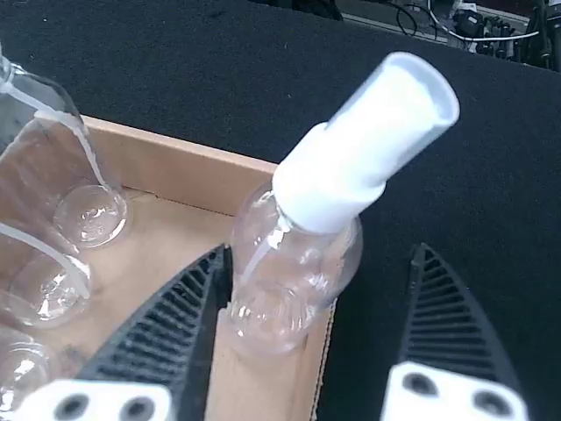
Roughly how far is the spot at pixel 400,191 from the spot at pixel 537,276 in the actual scene? (in centimeters) 8.2 cm
Let me check the distance from the spot at pixel 190,283 to the spot at pixel 458,272. (in centimeters) 15.8 cm
Relative to the camera, is the spot at pixel 67,164 farther off than the spot at pixel 190,283? yes
Not the pixel distance, the real one: how far is the spot at pixel 429,148 from the spot at pixel 114,201? (in centimeters) 18.6 cm
